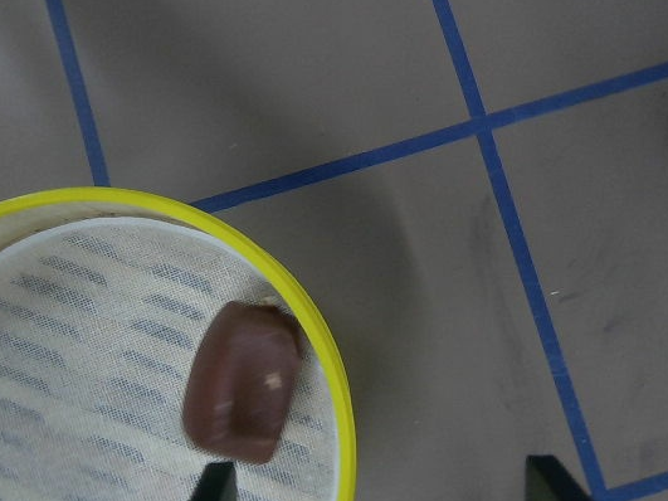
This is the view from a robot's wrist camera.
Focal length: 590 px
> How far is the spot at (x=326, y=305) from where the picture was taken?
Its depth is about 0.360 meters.
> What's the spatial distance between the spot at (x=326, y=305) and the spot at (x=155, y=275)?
Around 0.118 meters.
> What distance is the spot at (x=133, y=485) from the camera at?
I'd say 0.264 meters.
